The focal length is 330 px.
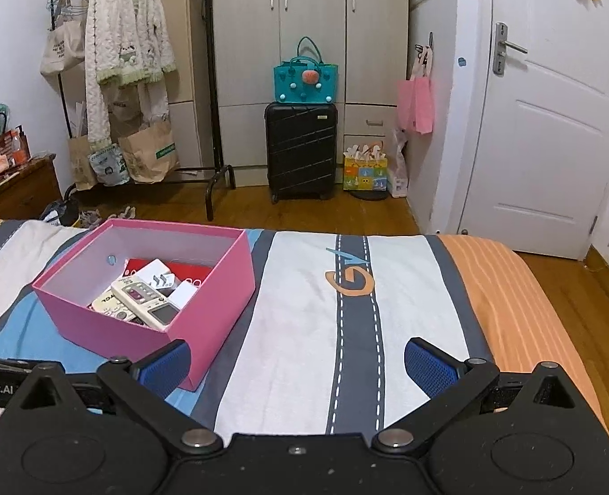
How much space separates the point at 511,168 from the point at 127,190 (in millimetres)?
2120

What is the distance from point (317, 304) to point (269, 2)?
1.641 metres

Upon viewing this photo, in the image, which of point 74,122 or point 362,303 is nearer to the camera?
point 362,303

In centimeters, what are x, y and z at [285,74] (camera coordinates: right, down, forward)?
(-8.8, -82.9, 144.6)

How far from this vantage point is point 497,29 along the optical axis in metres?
0.896

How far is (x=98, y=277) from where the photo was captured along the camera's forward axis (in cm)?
52.4

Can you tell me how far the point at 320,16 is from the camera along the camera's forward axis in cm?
143.3

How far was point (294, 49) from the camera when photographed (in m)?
1.522

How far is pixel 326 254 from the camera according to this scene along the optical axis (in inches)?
22.79

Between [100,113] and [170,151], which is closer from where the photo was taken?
[100,113]

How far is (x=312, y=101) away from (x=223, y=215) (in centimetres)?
73.4

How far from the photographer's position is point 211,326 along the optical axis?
1.239 ft

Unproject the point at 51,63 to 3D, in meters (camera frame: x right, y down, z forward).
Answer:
(-1.373, -1.052, 1.228)

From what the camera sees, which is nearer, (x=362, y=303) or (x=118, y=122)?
(x=362, y=303)

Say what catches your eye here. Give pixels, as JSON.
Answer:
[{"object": "orange band", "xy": [519, 305]}, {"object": "wooden floor", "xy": [591, 305]}]

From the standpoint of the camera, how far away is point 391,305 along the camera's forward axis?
461mm

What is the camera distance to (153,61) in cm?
138.4

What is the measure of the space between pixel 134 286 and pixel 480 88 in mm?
1305
